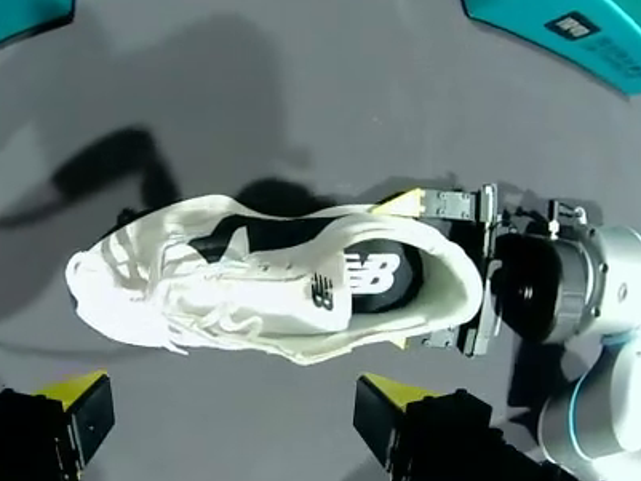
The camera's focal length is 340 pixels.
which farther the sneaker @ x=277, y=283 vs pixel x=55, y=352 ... Pixel x=55, y=352.
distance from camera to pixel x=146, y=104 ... 239 millimetres.
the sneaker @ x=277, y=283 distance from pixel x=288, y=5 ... 239 millimetres.
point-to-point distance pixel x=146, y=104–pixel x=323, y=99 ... 148 millimetres.
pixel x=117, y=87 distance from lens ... 231 millimetres.
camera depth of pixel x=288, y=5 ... 246 millimetres.
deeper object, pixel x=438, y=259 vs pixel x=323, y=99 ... Pixel x=323, y=99.
